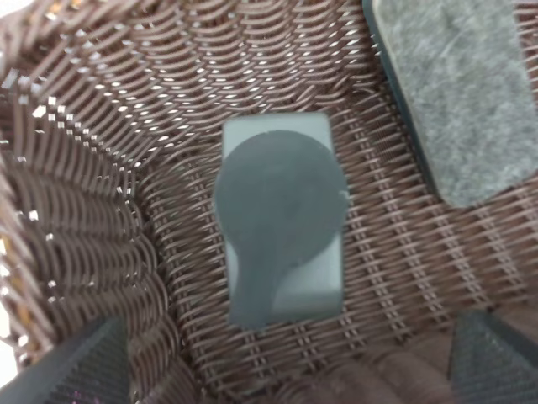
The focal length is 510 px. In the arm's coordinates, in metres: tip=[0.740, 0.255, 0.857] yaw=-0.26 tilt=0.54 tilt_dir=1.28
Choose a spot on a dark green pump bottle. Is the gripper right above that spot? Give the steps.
Dark green pump bottle: at (282, 222)
Spot straight below the gripper: (283, 321)
Error right in the picture ≈ -0.002 m
Error up in the picture ≈ 0.025 m
Picture right, in the arm's axes = (cos(yaw), sin(yaw)) = (cos(-0.26), sin(-0.26)) = (0.966, -0.257)
Picture up, in the arm's axes = (-sin(yaw), cos(yaw)) = (0.257, 0.966)
Move = error right · picture right + error up · picture up = -0.002 · (0.966, -0.257) + 0.025 · (0.257, 0.966) = (0.004, 0.025) m
Goal = tip + move = (0.740, 0.255) + (0.004, 0.025) = (0.744, 0.280) m
Distance to move = √(0.004² + 0.025²) = 0.025 m
Lined up (within 0.02 m)? 0.025 ≥ 0.02, so no
